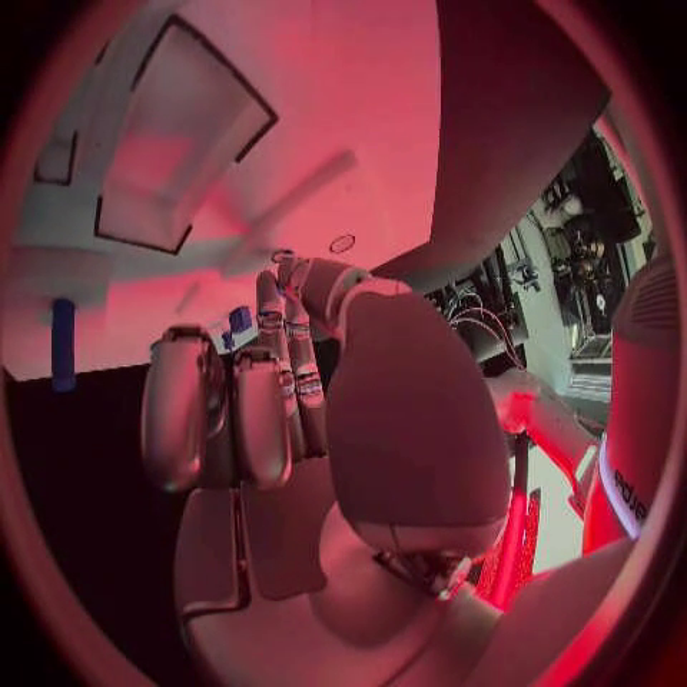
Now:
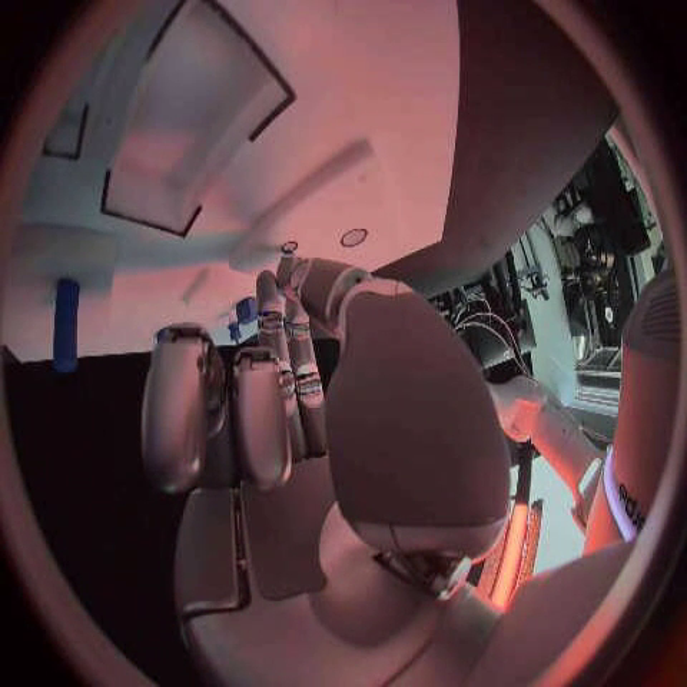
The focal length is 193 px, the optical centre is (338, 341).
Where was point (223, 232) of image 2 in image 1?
[215, 246]
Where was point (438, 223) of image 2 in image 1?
[425, 225]
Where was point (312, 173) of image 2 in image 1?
[299, 186]
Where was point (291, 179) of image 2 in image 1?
[279, 193]
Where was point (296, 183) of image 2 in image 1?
[284, 197]
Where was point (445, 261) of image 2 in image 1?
[435, 260]
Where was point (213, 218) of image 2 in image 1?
[204, 233]
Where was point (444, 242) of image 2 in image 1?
[432, 242]
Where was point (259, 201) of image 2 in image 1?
[249, 215]
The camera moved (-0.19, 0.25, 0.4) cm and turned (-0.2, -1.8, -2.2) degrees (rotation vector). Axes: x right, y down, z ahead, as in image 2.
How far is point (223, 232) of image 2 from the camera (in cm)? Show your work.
In image 1: (215, 246)
Lens distortion: too large to triangulate
Depth by eye: about 9.6 cm
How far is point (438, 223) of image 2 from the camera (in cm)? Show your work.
In image 1: (425, 225)
Lens distortion: too large to triangulate
Depth by eye: about 16.5 cm
